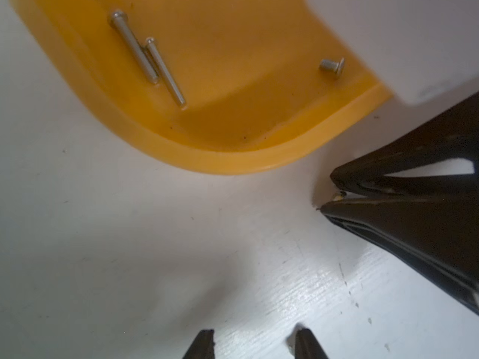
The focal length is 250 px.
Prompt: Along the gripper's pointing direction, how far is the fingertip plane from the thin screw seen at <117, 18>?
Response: 0.082 m

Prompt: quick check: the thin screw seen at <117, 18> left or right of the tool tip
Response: left

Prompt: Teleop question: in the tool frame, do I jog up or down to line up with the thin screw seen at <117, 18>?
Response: up

